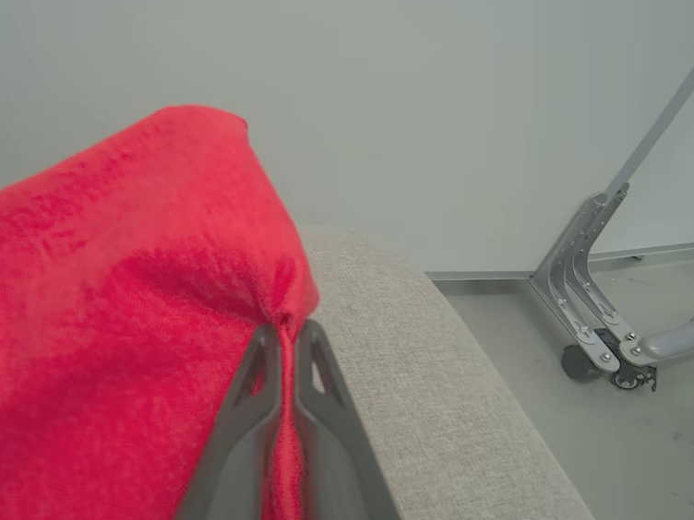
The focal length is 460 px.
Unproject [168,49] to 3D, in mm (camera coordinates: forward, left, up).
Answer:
(435, 173, 205)

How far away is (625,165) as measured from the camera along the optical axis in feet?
2.40

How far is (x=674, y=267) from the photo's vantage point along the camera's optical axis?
41.66 inches

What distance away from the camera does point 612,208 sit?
784mm

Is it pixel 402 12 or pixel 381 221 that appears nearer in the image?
pixel 402 12

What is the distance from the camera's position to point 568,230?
786mm

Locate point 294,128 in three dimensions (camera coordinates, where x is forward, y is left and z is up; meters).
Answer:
(0.534, 0.061, 0.151)

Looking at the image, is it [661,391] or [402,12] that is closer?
[402,12]

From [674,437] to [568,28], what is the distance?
578 millimetres

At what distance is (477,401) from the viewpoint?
227 mm

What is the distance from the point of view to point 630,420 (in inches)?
27.54

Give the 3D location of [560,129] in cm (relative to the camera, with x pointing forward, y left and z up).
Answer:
(64.5, -27.3, 16.7)

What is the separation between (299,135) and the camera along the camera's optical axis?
1.778ft

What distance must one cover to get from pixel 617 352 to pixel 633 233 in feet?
0.77

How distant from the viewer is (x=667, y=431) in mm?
702

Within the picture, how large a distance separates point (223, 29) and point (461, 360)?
0.38 m

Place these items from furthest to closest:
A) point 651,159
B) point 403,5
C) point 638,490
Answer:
1. point 651,159
2. point 638,490
3. point 403,5

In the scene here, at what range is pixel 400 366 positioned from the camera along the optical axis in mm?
228

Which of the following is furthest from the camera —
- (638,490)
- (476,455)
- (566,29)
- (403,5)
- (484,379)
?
(638,490)

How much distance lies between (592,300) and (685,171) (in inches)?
9.23

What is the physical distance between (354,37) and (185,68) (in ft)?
0.58

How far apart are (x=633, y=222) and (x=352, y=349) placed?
0.79 metres

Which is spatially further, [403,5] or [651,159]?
[651,159]
